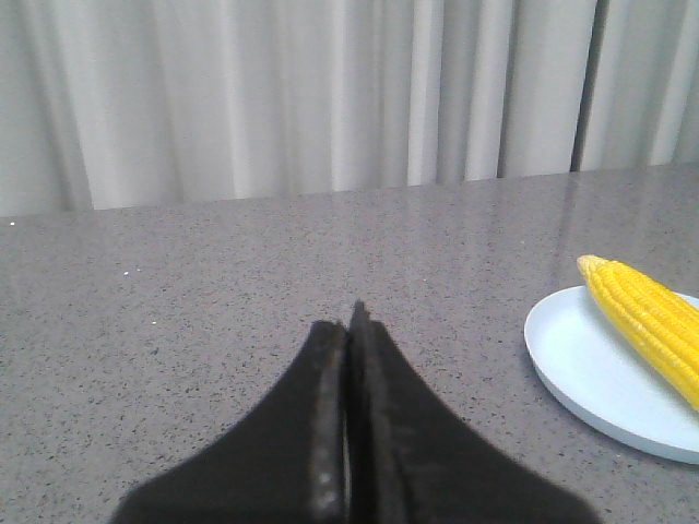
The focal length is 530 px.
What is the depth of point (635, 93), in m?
0.77
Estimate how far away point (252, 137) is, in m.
0.69
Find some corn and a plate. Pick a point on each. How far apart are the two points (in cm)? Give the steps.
Corn: at (656, 321), depth ≈ 37.1 cm
Plate: at (585, 362), depth ≈ 39.4 cm
Offset in the image plane ≈ 5.1 cm
Depth offset = 39.4 - 37.1 = 2.3 cm
Straight-line distance = √(offset in the image plane² + depth offset²) = √(5.1² + 2.3²) = 5.6 cm
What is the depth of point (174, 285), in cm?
51.6
